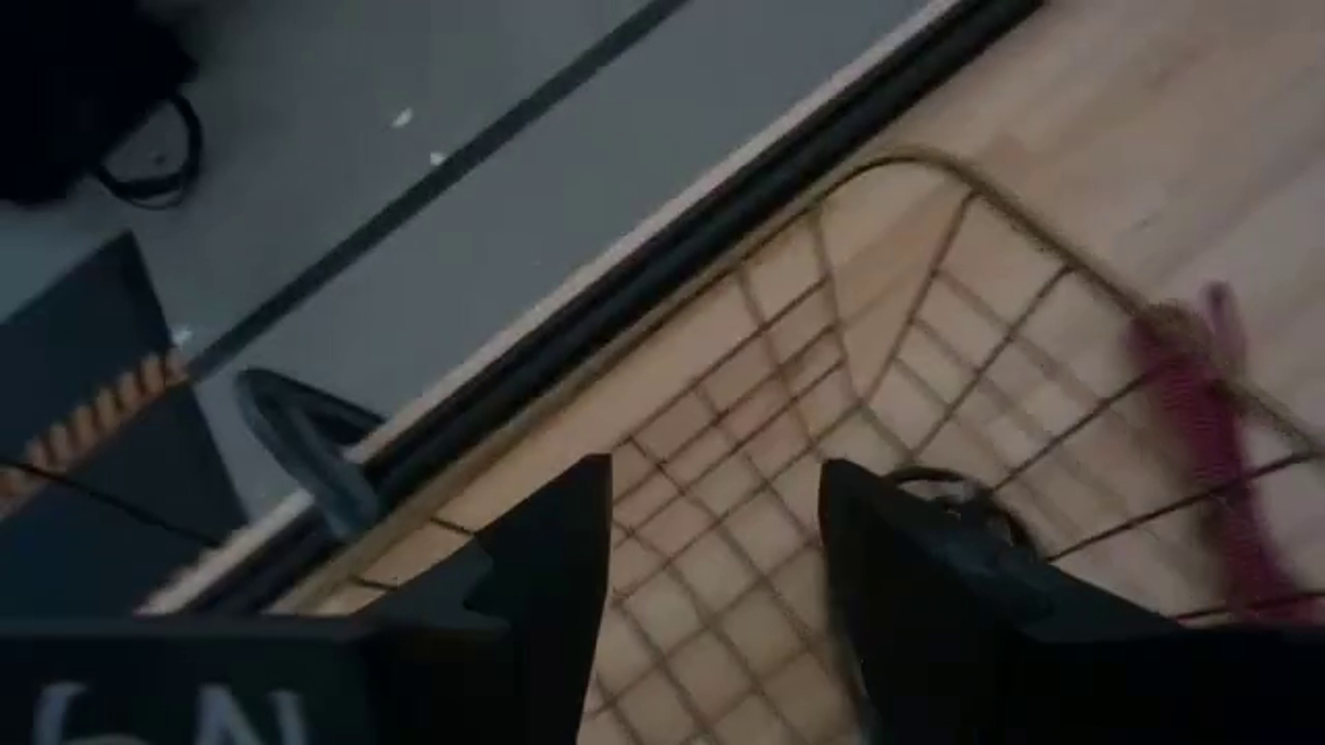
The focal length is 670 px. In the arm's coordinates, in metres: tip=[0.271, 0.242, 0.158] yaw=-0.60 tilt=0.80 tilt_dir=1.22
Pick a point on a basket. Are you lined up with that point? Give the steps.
Basket: pixel (895, 338)
Going straight down, the gripper lands at: (801, 598)
Offset right in the picture ~ 0.047 m
Offset up in the picture ~ 0.103 m
Picture right, in the arm's axes = (cos(yaw), sin(yaw)) = (cos(-0.60), sin(-0.60)) = (0.825, -0.565)
Picture up, in the arm's axes = (-sin(yaw), cos(yaw)) = (0.565, 0.825)
Move = offset right * picture right + offset up * picture up = 0.047 * (0.825, -0.565) + 0.103 * (0.565, 0.825) = (0.097, 0.058) m
Target = tip + move = (0.271, 0.242) + (0.097, 0.058) = (0.368, 0.300) m
Distance to move = sqrt(0.097**2 + 0.058**2) = 0.113 m
Lined up (within 0.02 m)? 0.113 >= 0.02, so no
